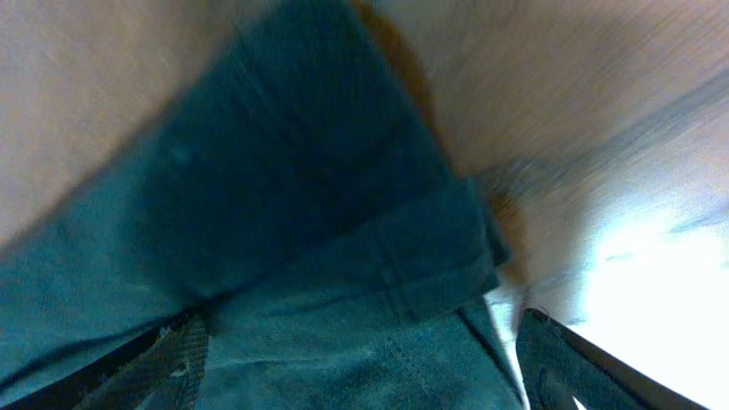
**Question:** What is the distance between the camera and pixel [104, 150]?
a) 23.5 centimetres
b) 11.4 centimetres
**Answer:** b

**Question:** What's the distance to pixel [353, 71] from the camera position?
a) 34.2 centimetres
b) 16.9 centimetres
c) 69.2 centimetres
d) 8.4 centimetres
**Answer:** d

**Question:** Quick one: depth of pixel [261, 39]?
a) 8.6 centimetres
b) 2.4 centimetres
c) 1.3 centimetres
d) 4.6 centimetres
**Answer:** a

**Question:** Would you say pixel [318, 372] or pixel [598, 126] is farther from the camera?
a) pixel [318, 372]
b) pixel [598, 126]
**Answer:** a

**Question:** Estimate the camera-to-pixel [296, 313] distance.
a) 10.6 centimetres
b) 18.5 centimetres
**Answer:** a

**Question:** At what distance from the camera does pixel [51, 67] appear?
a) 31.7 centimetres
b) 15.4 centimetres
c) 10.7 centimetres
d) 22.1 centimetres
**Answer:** c

